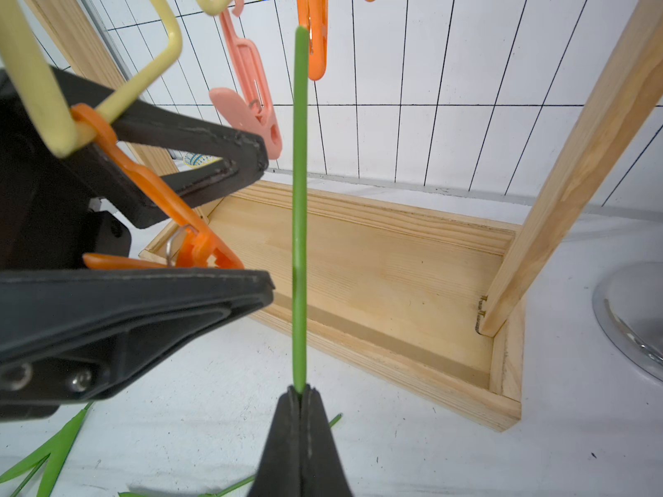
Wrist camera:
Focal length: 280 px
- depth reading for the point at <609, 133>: 17.8 centimetres.
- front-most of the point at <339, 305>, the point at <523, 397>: The point at <523, 397>.
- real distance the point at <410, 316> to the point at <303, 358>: 31.9 centimetres.
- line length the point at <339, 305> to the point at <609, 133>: 31.0 centimetres.
